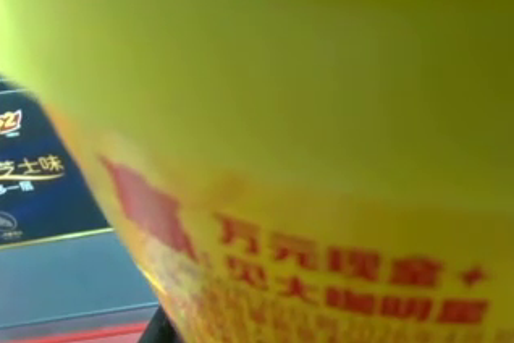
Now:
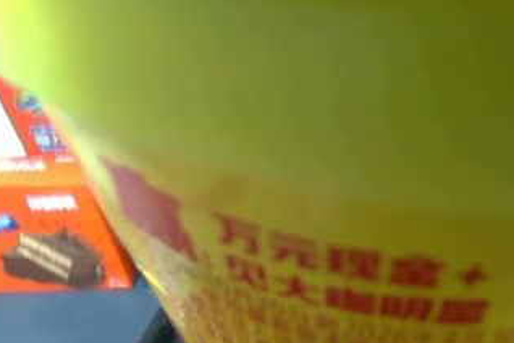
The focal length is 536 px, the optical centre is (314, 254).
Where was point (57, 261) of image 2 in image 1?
out of view
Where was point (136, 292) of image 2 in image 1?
out of view
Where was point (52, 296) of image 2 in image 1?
out of view
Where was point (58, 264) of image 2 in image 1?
out of view
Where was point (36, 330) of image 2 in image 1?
out of view
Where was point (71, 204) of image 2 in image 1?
out of view
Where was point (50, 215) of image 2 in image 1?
out of view
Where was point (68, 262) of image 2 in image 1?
out of view
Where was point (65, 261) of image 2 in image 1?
out of view
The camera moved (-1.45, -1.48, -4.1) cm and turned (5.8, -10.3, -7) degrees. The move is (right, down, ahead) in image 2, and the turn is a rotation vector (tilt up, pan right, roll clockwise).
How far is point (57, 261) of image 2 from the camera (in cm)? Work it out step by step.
In image 1: out of view, so can't triangulate
Depth by eye ~ 38.6 cm
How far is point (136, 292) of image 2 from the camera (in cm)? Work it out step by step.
In image 1: out of view, so can't triangulate
Depth by eye ~ 39.7 cm
